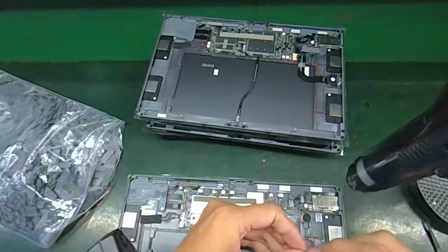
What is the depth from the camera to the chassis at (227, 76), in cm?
38.0
